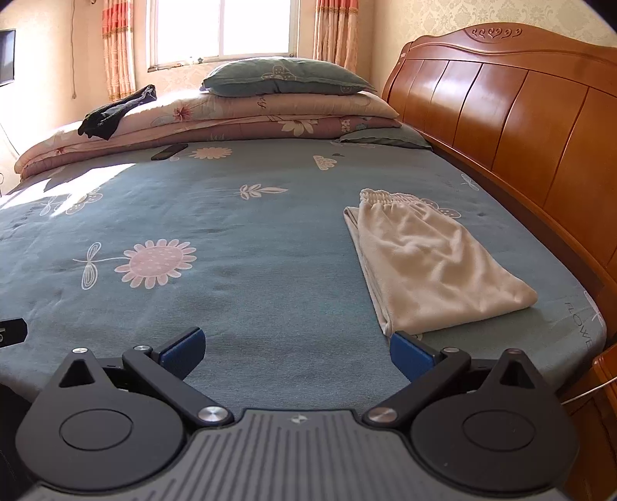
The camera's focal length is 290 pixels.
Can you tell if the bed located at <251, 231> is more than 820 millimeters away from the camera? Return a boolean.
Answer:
false
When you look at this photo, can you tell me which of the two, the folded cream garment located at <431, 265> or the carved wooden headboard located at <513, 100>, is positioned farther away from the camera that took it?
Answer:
the carved wooden headboard
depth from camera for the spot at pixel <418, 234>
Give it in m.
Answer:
0.450 meters
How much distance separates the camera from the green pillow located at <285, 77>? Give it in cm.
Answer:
93.6 centimeters
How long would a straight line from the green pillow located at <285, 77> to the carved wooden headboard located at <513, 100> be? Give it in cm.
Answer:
82.2 centimeters
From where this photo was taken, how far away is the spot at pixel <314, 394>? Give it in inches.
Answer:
10.9 inches
